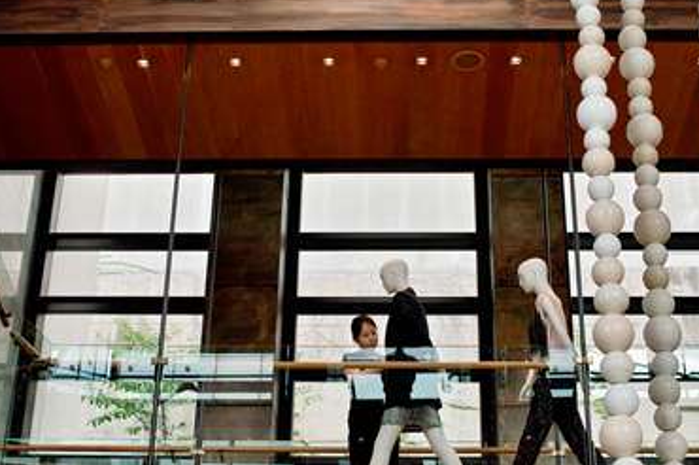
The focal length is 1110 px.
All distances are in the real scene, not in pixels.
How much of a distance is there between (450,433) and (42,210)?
5483mm

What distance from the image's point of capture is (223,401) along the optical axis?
657 cm

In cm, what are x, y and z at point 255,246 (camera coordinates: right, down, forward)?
(-82, 12, 973)

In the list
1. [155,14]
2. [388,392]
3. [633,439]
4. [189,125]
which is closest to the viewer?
[633,439]

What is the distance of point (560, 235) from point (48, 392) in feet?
16.3

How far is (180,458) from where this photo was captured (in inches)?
236

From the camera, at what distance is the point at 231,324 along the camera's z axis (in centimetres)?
946

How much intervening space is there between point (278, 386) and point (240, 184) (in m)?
3.50

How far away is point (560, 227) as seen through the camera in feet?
31.3

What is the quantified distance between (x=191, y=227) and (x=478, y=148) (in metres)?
2.92

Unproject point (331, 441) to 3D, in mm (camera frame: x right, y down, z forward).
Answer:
(-97, 1125, 5967)

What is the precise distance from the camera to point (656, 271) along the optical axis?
8.39 feet

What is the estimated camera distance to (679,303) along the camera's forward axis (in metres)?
9.35

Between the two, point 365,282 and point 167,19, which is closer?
point 167,19

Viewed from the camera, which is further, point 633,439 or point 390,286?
point 390,286

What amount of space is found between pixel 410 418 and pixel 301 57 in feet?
8.62

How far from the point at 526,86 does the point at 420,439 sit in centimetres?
284

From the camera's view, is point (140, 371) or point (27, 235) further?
point (27, 235)

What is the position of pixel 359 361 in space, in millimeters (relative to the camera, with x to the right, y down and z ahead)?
(57, 706, 6048)

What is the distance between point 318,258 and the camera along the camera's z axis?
992cm

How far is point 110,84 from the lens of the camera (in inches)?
301

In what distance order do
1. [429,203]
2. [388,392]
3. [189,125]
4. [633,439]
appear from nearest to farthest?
[633,439] < [388,392] < [189,125] < [429,203]

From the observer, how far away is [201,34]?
22.8ft
